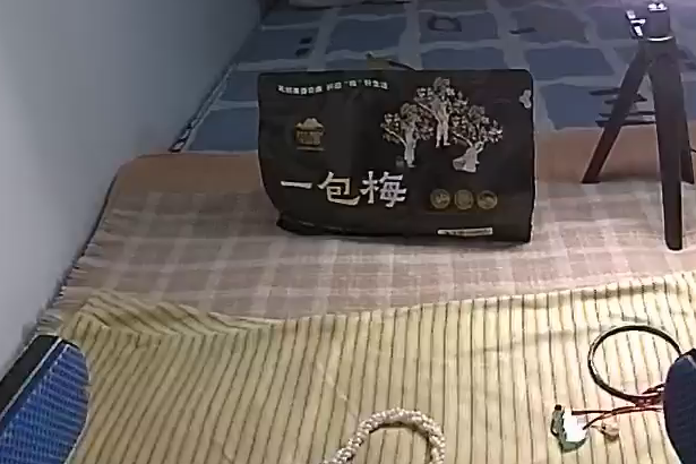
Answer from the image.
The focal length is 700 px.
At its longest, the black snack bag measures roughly 0.238 meters.
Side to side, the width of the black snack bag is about 0.143 meters.
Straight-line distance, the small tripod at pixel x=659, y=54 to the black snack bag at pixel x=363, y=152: 0.265 meters.
